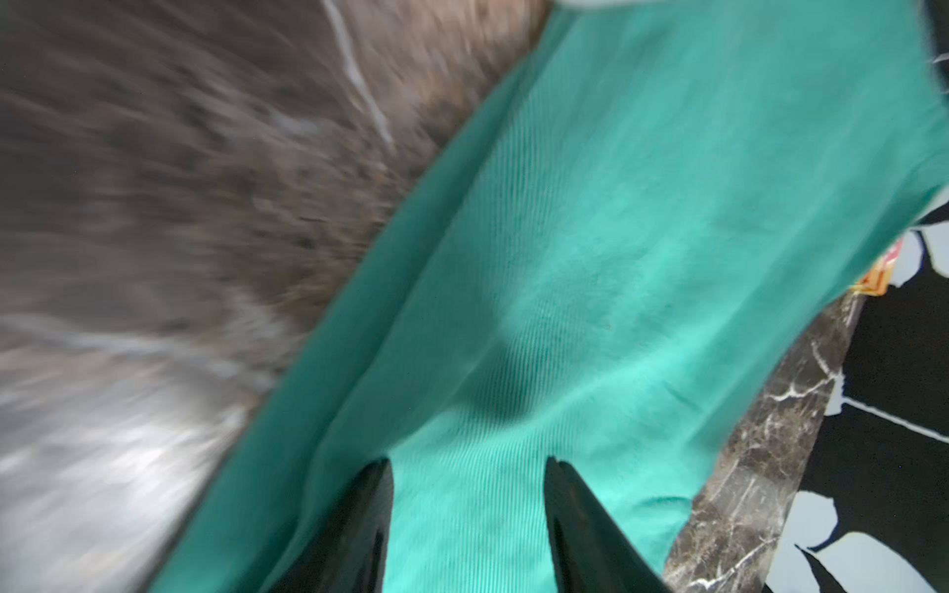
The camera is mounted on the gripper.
the teal cloth @ (664,128) position wrt fingertips (cm; positive means left and up and forward): -6.0, 8.3, 4.9
